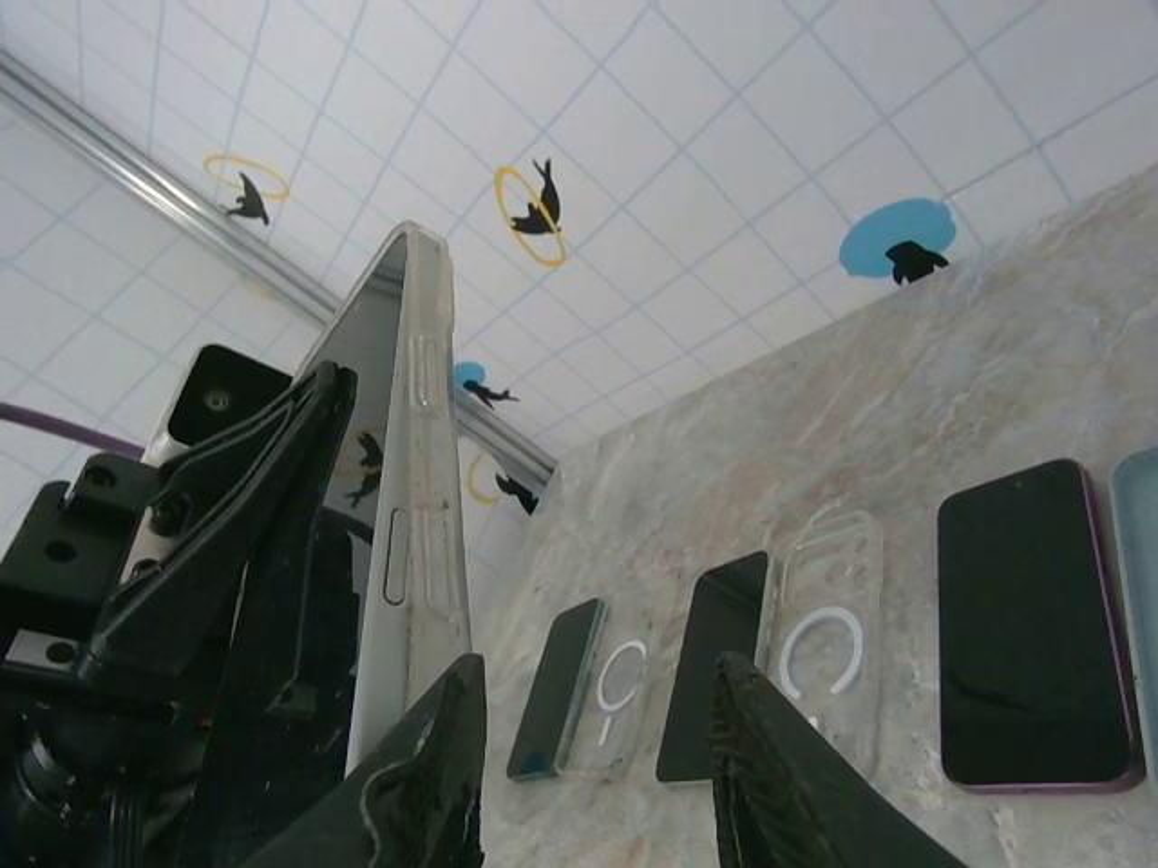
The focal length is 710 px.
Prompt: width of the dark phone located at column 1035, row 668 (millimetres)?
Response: Just about 70mm.

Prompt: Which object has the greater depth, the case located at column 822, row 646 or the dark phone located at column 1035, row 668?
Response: The case, I'd say.

